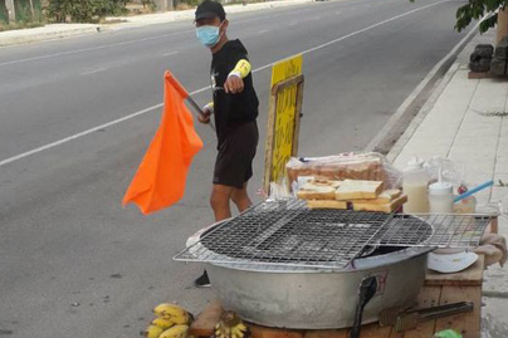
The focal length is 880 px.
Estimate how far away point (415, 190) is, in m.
3.863
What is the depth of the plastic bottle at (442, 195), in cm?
373.8
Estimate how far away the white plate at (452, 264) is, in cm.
333.0
